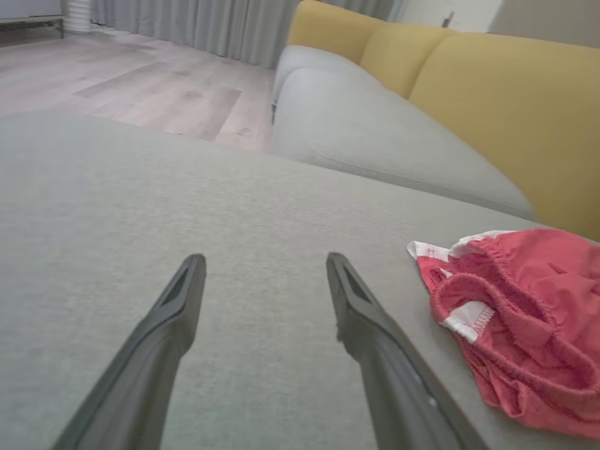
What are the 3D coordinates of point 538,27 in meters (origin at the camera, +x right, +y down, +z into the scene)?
(0.987, -0.819, 1.350)

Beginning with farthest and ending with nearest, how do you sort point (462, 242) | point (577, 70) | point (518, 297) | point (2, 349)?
point (577, 70) → point (462, 242) → point (518, 297) → point (2, 349)

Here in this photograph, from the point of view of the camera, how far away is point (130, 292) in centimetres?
17.4

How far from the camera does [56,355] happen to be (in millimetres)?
135

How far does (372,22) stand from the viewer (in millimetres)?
2533

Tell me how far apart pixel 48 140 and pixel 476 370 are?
432 millimetres

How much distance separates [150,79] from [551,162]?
205.5 cm

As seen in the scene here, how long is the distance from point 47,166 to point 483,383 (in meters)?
0.384

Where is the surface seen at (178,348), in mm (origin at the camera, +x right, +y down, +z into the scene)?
(-31, 32, 74)

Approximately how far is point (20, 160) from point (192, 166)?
0.519ft

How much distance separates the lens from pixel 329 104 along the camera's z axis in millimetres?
851

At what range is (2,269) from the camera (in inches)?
6.29

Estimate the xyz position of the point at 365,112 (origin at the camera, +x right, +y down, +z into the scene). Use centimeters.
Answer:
(17.0, -29.7, 84.1)

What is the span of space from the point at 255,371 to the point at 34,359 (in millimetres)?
113

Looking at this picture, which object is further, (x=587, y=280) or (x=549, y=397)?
(x=587, y=280)

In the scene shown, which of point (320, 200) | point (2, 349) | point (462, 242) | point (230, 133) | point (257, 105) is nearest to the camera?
point (2, 349)

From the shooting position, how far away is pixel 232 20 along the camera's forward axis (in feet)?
10.463

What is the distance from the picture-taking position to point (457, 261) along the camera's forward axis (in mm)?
263

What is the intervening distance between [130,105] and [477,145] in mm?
1495

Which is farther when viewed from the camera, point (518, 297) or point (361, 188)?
point (361, 188)

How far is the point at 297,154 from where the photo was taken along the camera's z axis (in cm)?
65.6

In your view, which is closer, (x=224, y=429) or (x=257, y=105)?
(x=224, y=429)

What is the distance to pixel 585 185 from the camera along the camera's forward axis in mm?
687
